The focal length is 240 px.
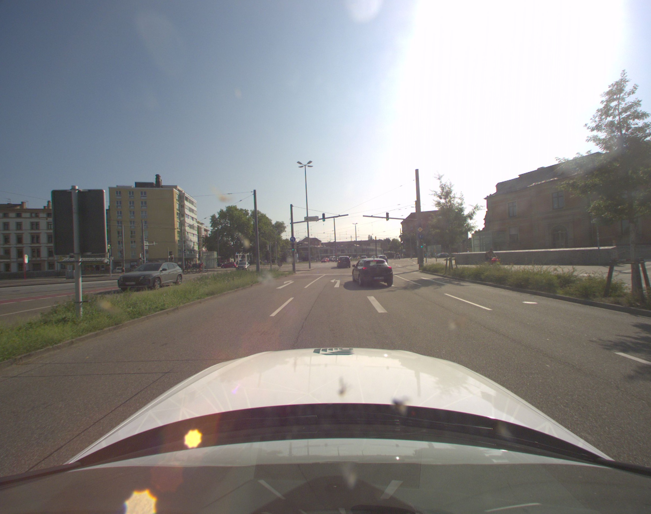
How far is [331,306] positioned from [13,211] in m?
96.4

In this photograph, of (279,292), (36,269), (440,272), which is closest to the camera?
(279,292)

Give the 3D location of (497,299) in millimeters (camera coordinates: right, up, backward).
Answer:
(5597, -1453, -8154)

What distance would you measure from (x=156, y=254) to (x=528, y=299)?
81.2 metres

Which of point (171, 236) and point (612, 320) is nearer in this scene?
point (612, 320)

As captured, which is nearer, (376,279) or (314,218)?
(376,279)

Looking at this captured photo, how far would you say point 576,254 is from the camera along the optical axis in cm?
1946

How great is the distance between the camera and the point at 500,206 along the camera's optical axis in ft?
138

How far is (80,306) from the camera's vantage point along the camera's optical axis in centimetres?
703

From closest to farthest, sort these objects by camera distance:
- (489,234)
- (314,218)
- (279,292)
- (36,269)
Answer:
(279,292)
(314,218)
(489,234)
(36,269)

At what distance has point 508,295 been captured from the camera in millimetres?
8911

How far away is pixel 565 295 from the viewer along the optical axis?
25.9 feet

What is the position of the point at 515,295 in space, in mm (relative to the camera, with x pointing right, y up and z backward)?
(6787, -1425, -8930)

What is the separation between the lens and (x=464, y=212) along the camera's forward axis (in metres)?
17.5

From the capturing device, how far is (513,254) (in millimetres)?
24258

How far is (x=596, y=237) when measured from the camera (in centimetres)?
3145

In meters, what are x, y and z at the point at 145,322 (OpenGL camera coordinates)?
(-4.55, -1.63, -5.99)

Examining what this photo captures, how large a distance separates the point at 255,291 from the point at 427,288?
8.08 m

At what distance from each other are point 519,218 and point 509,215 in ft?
5.55

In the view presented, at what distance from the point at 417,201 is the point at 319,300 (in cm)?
2169

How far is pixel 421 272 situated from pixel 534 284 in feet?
40.1

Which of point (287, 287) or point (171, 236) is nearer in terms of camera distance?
point (287, 287)

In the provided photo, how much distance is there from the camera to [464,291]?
10.0 metres
